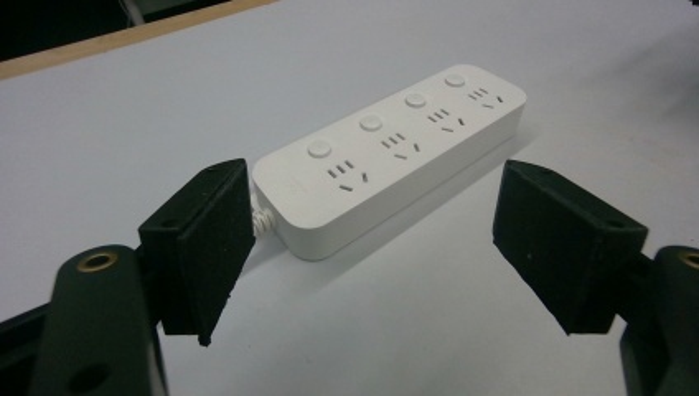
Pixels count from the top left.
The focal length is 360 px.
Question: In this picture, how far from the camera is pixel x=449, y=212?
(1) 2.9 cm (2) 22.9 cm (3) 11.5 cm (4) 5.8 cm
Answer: (2)

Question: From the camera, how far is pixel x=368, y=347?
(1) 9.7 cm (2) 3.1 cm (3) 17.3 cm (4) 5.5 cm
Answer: (3)

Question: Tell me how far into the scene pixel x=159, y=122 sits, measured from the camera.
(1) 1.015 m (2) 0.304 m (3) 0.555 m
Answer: (2)

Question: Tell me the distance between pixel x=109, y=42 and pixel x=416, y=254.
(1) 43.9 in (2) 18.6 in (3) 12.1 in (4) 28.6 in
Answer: (2)

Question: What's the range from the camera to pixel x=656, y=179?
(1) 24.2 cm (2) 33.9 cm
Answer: (1)

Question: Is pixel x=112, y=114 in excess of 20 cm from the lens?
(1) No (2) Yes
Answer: (2)

